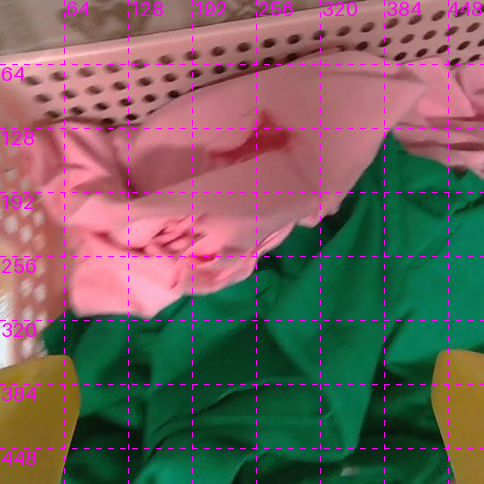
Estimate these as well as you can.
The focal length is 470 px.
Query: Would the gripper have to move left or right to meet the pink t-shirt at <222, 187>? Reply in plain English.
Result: Easy: left.
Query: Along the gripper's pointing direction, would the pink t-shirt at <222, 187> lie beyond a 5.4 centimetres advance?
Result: yes
